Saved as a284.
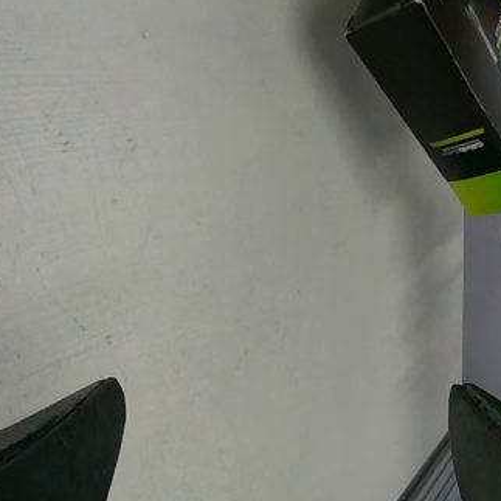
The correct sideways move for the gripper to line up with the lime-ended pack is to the right.
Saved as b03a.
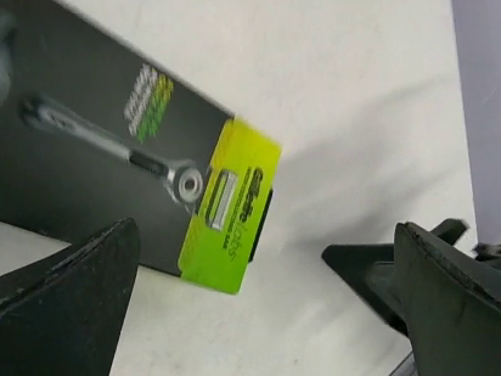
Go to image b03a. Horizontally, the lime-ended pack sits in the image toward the left.
